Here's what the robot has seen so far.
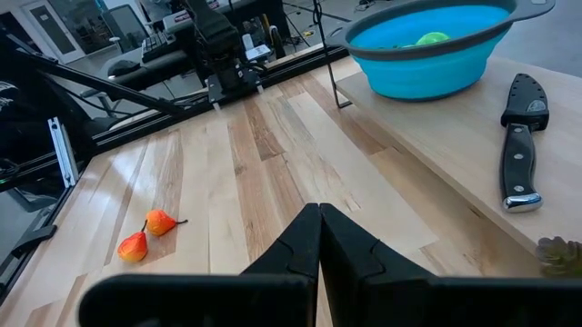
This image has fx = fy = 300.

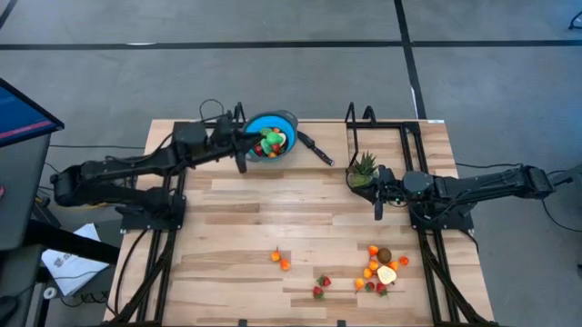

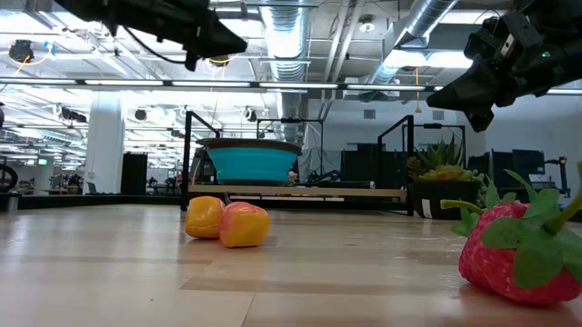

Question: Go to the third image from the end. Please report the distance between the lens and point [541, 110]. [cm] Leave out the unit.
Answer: 26.9

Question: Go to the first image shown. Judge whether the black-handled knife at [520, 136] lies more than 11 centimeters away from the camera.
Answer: yes

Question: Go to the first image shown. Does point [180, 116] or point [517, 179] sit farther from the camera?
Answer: point [180, 116]

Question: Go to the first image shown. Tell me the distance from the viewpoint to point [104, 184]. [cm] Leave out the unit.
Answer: 54.5

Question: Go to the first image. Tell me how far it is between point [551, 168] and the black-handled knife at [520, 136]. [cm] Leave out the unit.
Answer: 3.6

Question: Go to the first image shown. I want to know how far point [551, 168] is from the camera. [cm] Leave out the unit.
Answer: 23.1

